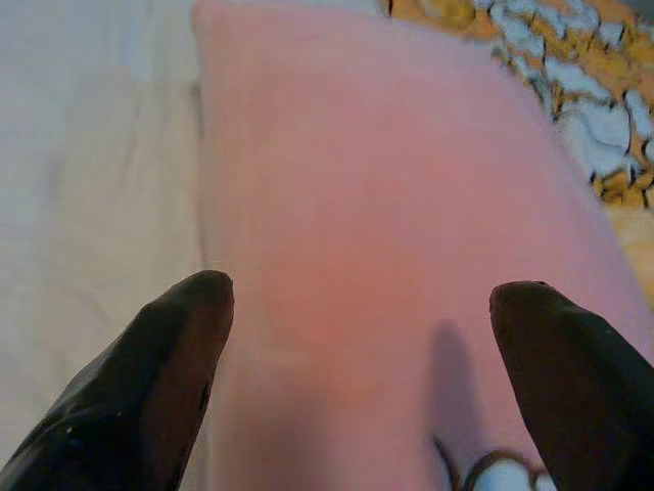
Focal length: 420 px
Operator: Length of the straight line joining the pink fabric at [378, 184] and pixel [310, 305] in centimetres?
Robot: ~6.0 cm.
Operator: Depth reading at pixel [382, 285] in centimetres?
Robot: ~15.2 cm.
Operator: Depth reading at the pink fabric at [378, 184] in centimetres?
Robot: ~17.7 cm.
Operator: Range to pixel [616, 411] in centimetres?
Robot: ~6.2 cm.
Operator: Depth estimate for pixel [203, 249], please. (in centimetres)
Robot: ~26.7 cm.
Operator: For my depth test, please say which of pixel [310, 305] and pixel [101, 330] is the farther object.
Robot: Pixel [101, 330].
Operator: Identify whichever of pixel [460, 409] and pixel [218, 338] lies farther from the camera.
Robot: Pixel [460, 409].
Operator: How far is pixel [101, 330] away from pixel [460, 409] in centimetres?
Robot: ~18.6 cm.
